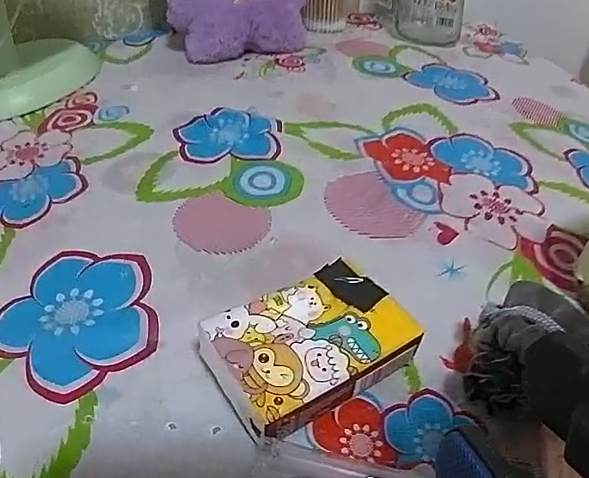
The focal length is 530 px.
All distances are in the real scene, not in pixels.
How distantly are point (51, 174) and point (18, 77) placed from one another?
0.157 meters

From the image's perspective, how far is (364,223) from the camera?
0.935 ft

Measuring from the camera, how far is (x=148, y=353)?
0.699 feet

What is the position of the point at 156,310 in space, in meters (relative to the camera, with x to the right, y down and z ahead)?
(-0.062, 0.032, 0.232)

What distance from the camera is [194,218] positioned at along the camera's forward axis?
28.5 centimetres

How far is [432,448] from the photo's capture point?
7.20 inches

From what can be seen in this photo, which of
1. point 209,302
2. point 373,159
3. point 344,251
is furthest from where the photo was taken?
point 373,159

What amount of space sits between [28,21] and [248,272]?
462 mm

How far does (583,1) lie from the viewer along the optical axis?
2.329 ft

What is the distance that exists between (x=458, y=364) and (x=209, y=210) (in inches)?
6.18

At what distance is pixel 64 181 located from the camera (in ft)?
1.038

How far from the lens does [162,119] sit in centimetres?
38.0

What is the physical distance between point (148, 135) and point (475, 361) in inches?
10.67

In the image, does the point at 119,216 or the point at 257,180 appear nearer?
the point at 119,216

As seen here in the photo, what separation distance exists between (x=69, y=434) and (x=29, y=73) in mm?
362

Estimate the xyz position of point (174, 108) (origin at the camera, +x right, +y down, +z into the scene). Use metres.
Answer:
(-0.091, -0.102, 0.394)

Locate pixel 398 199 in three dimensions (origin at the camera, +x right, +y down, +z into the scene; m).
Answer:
(0.061, -0.023, 0.304)

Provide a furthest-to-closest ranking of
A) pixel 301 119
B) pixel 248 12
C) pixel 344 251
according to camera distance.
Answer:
pixel 248 12
pixel 301 119
pixel 344 251

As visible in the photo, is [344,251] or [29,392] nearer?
[29,392]

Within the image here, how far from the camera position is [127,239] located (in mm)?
271

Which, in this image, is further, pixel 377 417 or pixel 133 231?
pixel 133 231

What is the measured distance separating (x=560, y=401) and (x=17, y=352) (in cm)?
21.2

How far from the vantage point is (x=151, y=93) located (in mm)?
419
